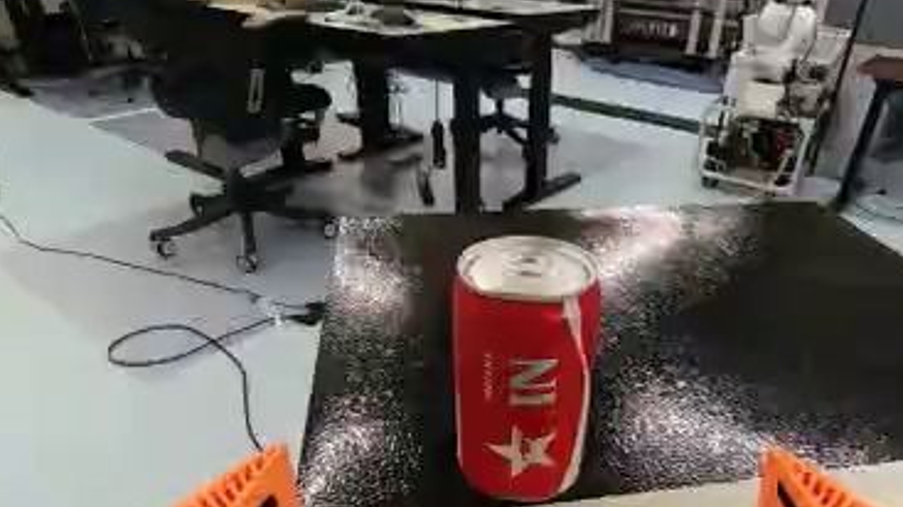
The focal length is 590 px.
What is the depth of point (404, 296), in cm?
41.1
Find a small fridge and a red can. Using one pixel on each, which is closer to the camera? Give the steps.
Small fridge: at (746, 343), depth ≈ 38.0 cm
Red can: at (527, 372), depth ≈ 22.0 cm
Comparison: 22.0 < 38.0
Closer: red can
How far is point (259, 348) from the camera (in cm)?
166.7
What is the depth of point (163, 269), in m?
2.012
